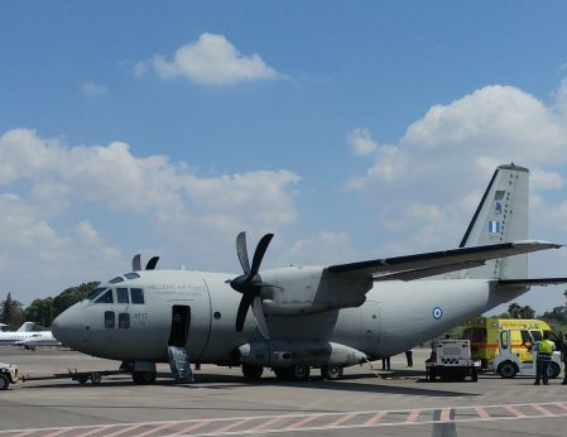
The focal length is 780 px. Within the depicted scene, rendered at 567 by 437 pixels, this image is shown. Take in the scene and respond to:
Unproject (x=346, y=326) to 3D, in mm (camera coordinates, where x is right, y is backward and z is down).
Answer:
(2613, -32207, 4477)

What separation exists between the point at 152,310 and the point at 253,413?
1013cm

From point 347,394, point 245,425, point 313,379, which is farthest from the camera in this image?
point 313,379

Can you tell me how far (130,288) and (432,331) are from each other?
14017 millimetres

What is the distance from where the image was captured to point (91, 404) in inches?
819

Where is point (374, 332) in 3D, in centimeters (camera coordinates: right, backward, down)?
(387, -3310, 487)

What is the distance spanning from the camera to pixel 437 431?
624 inches

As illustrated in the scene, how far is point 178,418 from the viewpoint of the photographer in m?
17.8

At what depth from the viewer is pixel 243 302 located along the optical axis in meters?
28.7

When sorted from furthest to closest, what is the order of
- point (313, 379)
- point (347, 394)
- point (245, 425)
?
1. point (313, 379)
2. point (347, 394)
3. point (245, 425)

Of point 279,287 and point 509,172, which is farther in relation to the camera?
point 509,172

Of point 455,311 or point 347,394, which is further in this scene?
point 455,311

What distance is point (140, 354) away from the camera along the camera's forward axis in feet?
93.8

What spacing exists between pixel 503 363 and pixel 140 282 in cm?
1676

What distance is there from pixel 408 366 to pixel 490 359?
9.81 metres

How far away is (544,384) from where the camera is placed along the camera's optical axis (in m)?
29.7

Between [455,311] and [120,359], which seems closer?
[120,359]

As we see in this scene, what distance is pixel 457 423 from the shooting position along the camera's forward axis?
17.1 metres

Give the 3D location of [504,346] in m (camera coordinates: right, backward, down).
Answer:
(9.82, -34.65, 5.70)

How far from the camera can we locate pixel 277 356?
29792 millimetres

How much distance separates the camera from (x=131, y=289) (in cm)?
2815

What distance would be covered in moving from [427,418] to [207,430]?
17.8ft

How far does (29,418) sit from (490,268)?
2442cm
